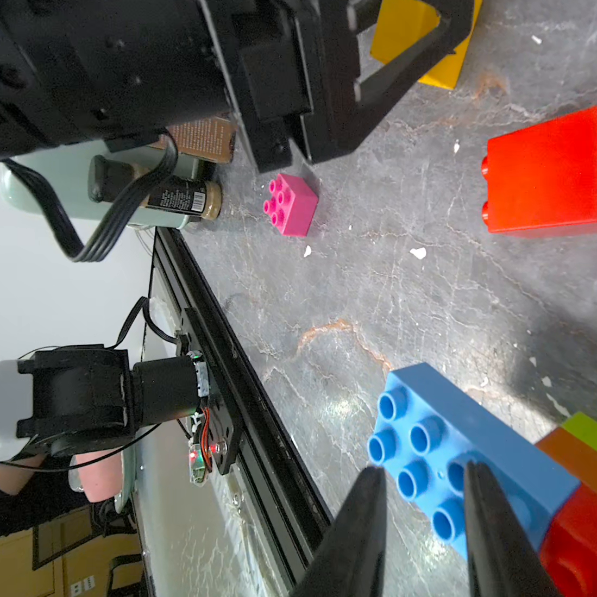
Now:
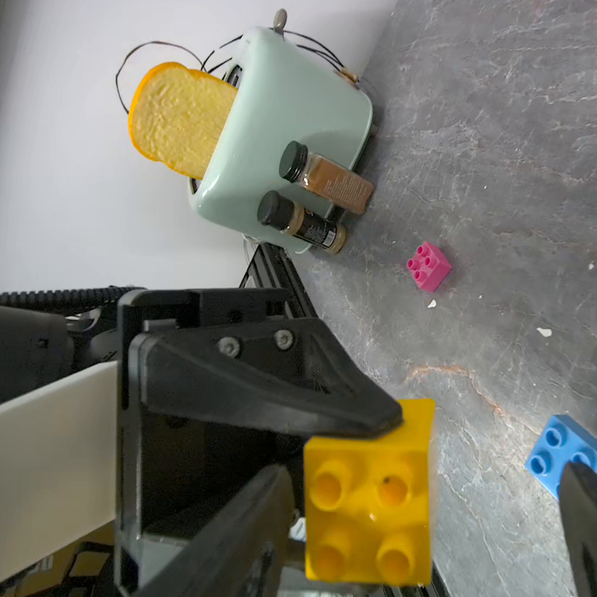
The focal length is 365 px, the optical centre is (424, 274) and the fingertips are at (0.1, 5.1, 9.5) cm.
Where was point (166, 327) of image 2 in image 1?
out of view
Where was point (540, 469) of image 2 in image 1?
[379, 454]
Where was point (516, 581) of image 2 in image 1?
[430, 566]
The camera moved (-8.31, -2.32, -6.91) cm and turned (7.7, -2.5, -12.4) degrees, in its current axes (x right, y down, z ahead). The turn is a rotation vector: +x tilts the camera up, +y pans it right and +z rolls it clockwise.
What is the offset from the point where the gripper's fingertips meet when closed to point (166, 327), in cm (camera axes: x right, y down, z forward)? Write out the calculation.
Same point in image 1: out of view, so can't triangulate
Depth by eye ≈ 13.3 cm
Right of the camera = (x − centre x) × depth / focal length = (166 − 424) × 13.3 / 365 = -9.4 cm
Down from the camera = (y − centre y) × depth / focal length = (327 − 274) × 13.3 / 365 = 1.9 cm
From the fingertips = (right, down, depth) − fingertips = (-9.4, 1.9, 13.3) − (0.1, 5.1, 9.5) = (-9.5, -3.2, 3.8) cm
If I closed now, would that point be between the fingertips? no
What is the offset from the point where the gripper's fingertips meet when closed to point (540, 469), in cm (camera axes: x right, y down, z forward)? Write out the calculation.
Same point in image 1: (379, 454)
Lens distortion: small
Corrected for the turn = (379, 454) rotated by (-7.7, 2.5, 12.4) degrees = (346, 504)
Disparity in x = 346 − 540 = -194 px
Pixels from centre = 346 − 424 = -78 px
Depth = (focal length × move right − pixels from centre × move ahead) / disparity = (365 × (-8.31) − (-78) × (-6.91)) / (-194) = (-3033.15 − 538.98) / (-194) = -3572.13 / (-194) = 18.4 cm
Right of the camera ≈ 5.9 cm
Down from the camera ≈ 9.2 cm
From the fingertips = (right, down, depth) − fingertips = (5.9, 9.2, 18.4) − (0.1, 5.1, 9.5) = (5.8, 4.1, 8.9) cm
If I closed now, would that point be between the fingertips? no
